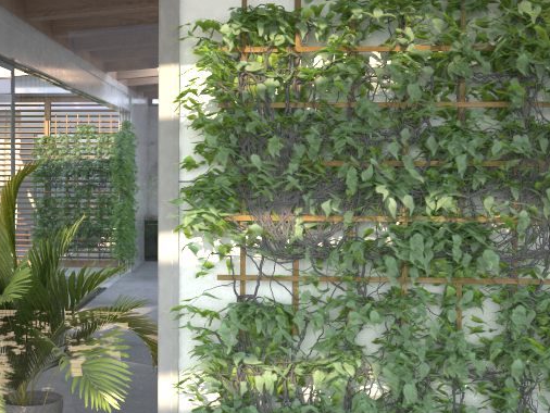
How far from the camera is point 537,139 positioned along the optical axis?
3602 millimetres

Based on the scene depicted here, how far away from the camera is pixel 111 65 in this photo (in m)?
3.76

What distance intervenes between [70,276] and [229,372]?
0.74m

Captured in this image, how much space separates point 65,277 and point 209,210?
2.28 feet

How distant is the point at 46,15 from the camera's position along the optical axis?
3747 mm

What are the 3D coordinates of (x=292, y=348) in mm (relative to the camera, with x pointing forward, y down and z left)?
(3645, 532, -65)

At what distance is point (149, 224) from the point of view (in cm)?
379

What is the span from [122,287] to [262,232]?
664mm

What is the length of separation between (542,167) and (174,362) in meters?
1.56

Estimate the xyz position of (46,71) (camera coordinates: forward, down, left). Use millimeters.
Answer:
(3755, -538, 906)

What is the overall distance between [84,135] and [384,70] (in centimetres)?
118

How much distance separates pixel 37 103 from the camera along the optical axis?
12.3ft

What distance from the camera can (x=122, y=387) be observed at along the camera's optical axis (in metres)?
3.81

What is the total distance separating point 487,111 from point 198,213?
112cm

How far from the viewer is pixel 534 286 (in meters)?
3.65

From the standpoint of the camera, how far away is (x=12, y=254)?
12.4 feet

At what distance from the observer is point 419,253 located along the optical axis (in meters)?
3.56

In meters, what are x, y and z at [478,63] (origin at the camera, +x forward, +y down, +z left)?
(3.53, -0.51, -0.72)
